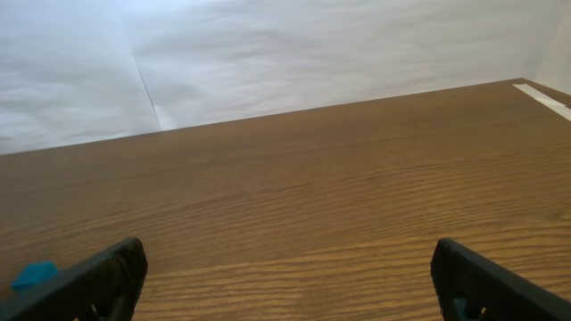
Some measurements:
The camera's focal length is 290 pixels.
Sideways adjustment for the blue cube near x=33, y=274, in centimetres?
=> Left by 26.4 cm
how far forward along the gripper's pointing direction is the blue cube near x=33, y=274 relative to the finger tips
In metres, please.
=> About 0.133 m
